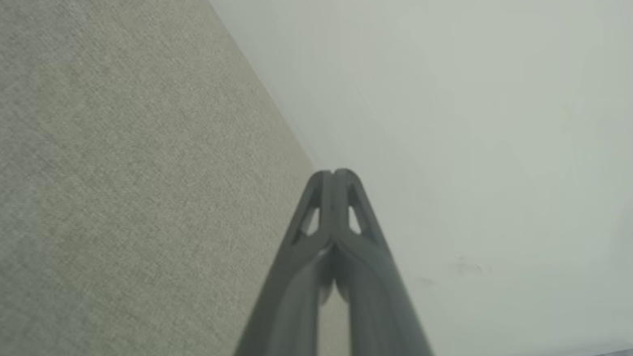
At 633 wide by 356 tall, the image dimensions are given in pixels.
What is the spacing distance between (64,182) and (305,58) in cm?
47.9

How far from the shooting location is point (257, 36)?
1.969 feet

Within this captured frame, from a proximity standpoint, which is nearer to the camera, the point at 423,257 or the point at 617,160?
the point at 617,160

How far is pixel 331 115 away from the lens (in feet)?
2.205

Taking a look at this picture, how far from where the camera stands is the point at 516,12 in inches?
21.29

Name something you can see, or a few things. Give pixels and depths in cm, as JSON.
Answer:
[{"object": "pale wall", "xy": [561, 76], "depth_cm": 59.4}]

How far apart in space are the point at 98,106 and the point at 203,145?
79 mm

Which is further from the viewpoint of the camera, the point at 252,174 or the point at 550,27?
the point at 550,27

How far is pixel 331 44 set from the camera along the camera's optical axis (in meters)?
0.596

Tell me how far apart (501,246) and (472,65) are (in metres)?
0.429

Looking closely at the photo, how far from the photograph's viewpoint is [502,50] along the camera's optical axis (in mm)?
577

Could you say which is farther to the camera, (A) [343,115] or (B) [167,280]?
(A) [343,115]

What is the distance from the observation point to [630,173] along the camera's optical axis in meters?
0.691

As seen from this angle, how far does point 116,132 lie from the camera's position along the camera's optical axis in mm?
217

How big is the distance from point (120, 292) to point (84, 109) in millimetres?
90

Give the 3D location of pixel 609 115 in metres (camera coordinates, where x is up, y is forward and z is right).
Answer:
(0.106, 0.628, 0.499)

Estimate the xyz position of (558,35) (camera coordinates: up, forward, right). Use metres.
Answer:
(0.214, 0.554, 0.363)

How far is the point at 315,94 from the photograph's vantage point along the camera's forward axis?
65.1 centimetres
